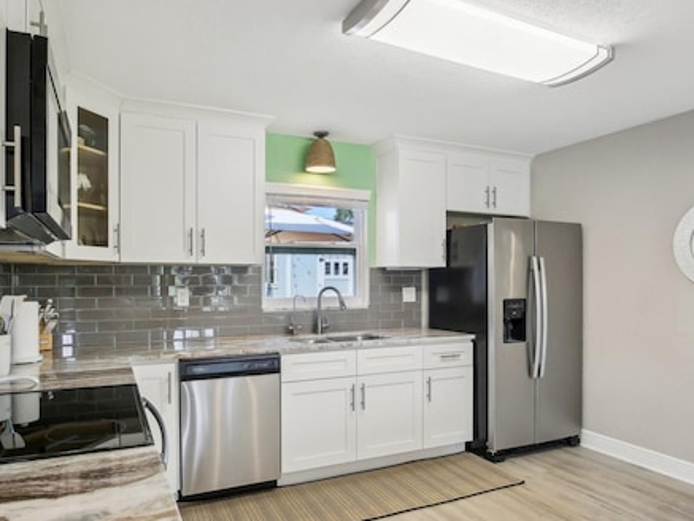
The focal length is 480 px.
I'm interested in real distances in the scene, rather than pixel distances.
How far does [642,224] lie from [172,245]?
3198 millimetres

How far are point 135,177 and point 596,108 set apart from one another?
2.86m

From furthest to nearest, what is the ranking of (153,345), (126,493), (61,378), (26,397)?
(153,345), (61,378), (26,397), (126,493)

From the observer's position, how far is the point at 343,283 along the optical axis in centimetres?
385

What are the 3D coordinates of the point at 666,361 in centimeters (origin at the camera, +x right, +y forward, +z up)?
(212, 334, -68)

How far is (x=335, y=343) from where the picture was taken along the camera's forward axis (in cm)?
309

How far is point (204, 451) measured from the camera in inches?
105

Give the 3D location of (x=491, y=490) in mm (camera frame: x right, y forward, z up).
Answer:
(879, 2982, -1415)

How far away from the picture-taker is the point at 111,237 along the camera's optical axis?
2.62 meters

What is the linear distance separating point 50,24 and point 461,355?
10.2ft

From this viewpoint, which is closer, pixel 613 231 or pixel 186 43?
pixel 186 43

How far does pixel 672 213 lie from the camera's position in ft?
10.9

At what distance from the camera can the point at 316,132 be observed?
3.49m

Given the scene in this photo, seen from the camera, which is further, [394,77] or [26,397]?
[394,77]

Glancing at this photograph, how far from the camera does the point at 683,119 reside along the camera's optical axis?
3283mm

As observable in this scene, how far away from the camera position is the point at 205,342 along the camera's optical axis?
3142mm

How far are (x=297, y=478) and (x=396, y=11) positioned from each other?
8.66 ft

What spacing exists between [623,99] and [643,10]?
108cm

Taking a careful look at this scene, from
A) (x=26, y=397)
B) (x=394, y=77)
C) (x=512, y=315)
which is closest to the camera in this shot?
(x=26, y=397)

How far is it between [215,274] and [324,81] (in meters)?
1.50

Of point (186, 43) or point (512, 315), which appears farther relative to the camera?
point (512, 315)

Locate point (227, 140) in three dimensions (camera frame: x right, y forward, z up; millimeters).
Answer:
(-774, 3035, 769)

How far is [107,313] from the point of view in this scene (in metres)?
2.93
